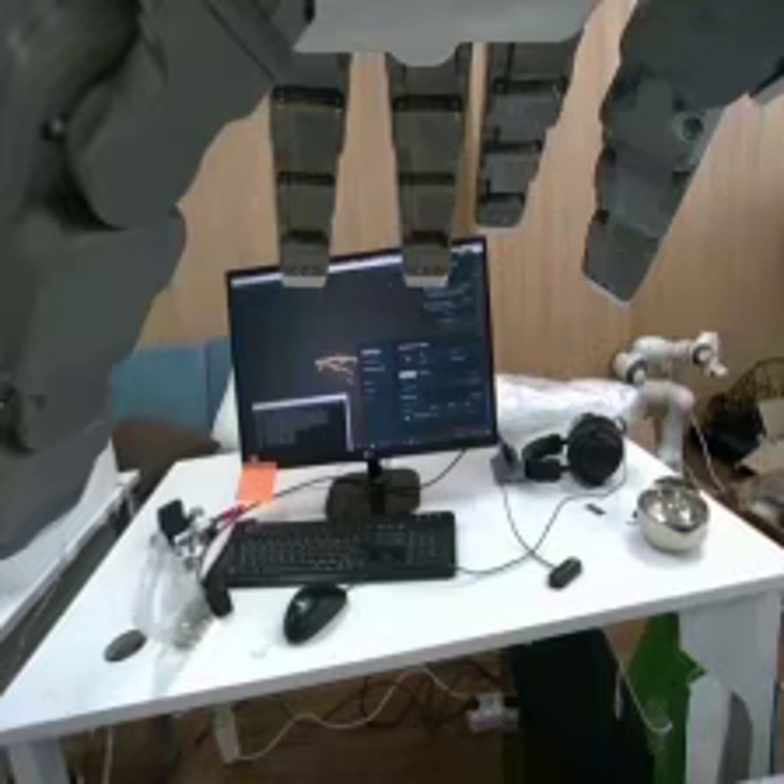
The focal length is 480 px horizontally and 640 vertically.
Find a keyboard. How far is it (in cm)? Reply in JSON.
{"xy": [397, 547], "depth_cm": 85.8}
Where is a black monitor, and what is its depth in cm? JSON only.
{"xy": [369, 365], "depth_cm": 99.8}
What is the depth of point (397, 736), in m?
1.459
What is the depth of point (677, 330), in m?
2.871
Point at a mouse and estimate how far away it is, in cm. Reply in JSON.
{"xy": [313, 607], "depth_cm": 72.2}
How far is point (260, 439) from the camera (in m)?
1.015
